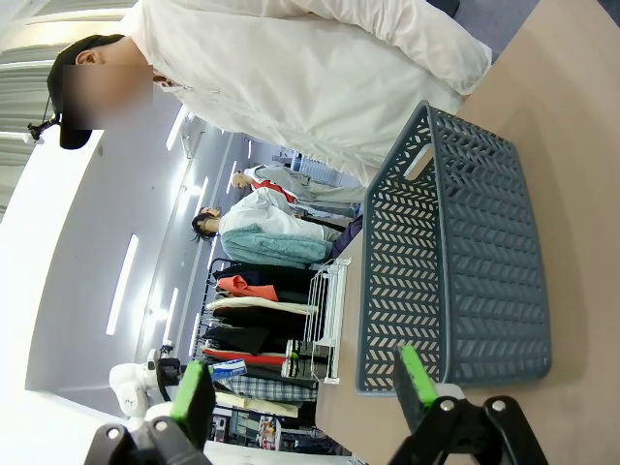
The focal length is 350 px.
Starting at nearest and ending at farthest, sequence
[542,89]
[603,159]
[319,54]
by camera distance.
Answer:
[603,159] → [542,89] → [319,54]

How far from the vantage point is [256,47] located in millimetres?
553

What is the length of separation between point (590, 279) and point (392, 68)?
0.469 metres

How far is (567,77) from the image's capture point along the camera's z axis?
300 mm

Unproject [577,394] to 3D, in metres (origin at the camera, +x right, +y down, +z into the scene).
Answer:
(0.256, 0.142, 0.238)

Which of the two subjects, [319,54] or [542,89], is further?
[319,54]

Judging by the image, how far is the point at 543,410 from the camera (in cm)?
27.6

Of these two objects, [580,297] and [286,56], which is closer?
[580,297]

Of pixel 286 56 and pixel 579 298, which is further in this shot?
pixel 286 56

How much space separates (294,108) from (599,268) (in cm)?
54.6

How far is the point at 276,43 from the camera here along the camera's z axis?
1.787 feet

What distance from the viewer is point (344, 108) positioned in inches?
23.82

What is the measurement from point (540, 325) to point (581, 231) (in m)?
0.105

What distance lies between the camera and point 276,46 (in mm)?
549

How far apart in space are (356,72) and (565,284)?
18.47 inches

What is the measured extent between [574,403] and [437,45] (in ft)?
1.780

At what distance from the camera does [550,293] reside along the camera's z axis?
31.3cm

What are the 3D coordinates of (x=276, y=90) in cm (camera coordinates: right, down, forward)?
(-5.1, -27.7, 60.0)

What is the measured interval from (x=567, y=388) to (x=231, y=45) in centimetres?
69.3

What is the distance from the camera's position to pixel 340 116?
2.031 ft

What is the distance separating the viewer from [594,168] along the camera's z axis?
0.264 m

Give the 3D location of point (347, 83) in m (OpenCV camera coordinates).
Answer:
(0.075, -0.281, 0.577)

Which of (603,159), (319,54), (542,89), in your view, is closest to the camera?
(603,159)
